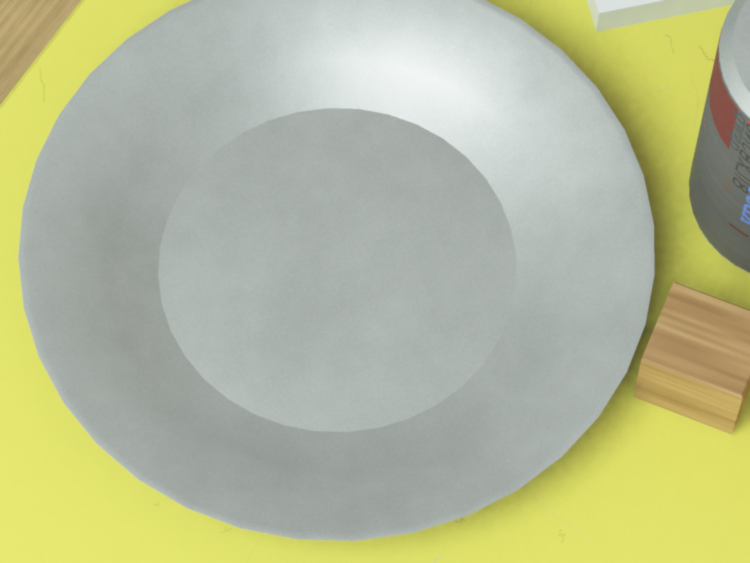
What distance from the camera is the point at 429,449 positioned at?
102.3cm

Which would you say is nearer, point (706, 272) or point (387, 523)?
point (387, 523)

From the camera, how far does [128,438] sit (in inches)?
39.86

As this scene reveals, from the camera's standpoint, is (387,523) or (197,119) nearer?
(387,523)

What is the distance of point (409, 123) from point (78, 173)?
12.4 centimetres

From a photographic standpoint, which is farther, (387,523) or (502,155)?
(502,155)

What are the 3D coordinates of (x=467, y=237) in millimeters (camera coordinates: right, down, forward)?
(34, -16, 1065)

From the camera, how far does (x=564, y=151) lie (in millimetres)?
1067

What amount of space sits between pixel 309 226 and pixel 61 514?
0.456 ft

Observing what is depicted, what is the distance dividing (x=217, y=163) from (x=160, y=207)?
0.028 m

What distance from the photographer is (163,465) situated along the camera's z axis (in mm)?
1008

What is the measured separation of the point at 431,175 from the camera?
42.33 inches

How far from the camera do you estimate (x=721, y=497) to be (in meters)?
1.026

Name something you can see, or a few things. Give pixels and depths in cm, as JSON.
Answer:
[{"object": "plate", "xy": [336, 260], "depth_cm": 106.0}]

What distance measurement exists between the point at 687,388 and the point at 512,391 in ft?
0.203

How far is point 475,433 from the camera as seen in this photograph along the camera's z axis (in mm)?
1024

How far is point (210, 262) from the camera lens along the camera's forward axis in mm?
1060

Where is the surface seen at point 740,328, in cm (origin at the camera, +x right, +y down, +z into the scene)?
(12.7, 1.6, 101.6)
